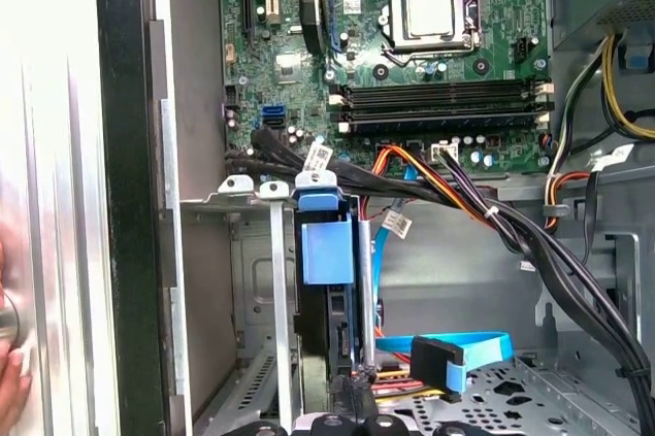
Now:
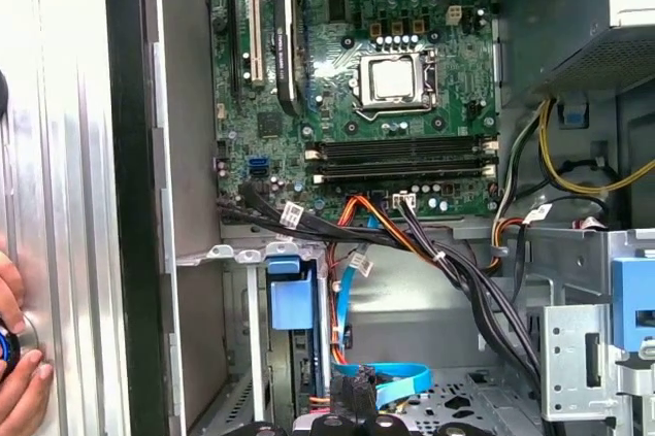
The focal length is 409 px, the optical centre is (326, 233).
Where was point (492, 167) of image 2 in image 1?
[547, 113]
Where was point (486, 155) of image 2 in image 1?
[537, 101]
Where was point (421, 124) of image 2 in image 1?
[461, 67]
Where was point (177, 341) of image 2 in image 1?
[181, 298]
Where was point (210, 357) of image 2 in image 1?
[218, 335]
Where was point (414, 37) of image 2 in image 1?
out of view
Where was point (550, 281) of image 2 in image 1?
[633, 237]
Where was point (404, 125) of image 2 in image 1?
[442, 67]
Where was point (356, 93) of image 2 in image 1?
[386, 32]
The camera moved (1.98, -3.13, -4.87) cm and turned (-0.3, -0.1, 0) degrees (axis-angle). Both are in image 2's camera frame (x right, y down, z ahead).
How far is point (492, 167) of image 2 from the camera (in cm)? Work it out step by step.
Match in image 1: (547, 113)
Lens distortion: small
Without the rotation = (547, 113) rotated by (0.3, 0.1, 0) degrees = (548, 111)
Parallax in x = 548 - 492 = 56 px
Pixels from centre = 548 - 326 = 222 px
Depth = (focal length × move right - pixels from centre × move ahead) / parallax = (409 × 1.98 - 222 × (-4.87)) / 56 = (809.82 - (-1081.14)) / 56 = 1890.96 / 56 = 33.8 cm
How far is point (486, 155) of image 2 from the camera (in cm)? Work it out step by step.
Match in image 1: (537, 101)
Lens distortion: small
Without the rotation = (537, 101) rotated by (0.3, 0.1, 0) degrees = (538, 99)
Parallax in y = 99 - 155 = -56 px
Pixels from centre = 99 - 233 = -134 px
Depth = (focal length × move down - pixels from centre × move ahead) / parallax = (409 × (-3.13) - (-134) × (-4.87)) / (-56) = (-1280.17 - 652.58) / (-56) = -1932.75 / (-56) = 34.5 cm
